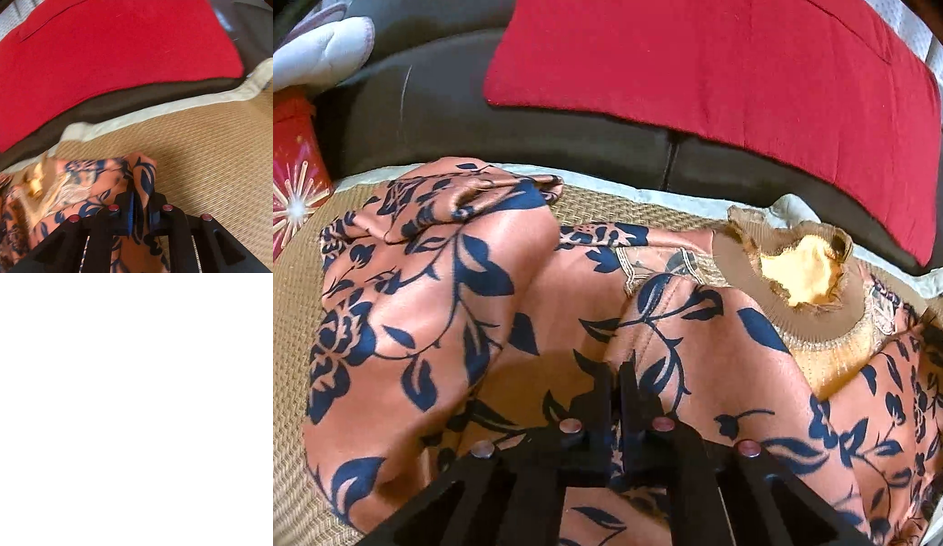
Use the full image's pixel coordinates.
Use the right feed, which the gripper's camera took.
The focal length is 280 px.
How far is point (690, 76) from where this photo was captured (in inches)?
9.47

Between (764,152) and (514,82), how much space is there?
292 millimetres

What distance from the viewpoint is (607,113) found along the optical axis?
26.3 centimetres

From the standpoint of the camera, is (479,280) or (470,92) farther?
(470,92)

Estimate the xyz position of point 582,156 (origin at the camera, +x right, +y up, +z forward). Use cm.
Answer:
(-2.8, 12.6, 28.6)

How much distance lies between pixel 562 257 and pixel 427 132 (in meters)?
0.274

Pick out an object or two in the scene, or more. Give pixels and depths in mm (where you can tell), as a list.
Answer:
- red box [280, 184]
- red cushion [724, 76]: 237 mm
- woven mat [274, 394]
- dark sofa [452, 107]: 247 mm
- tan knit collar [815, 312]
- white pillow [316, 54]

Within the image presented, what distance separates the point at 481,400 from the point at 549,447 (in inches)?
2.31

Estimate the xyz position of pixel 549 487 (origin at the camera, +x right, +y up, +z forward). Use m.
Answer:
(-0.015, -0.052, 0.053)

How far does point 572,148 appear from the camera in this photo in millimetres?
281

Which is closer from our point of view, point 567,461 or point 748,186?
point 567,461

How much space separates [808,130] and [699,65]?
158mm

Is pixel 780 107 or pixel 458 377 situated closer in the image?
pixel 458 377

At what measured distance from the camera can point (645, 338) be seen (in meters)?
0.123

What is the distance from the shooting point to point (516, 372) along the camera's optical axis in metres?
0.117

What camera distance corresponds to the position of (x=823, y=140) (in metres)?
0.251

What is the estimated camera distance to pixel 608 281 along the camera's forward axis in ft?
0.493

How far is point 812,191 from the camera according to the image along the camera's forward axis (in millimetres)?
282
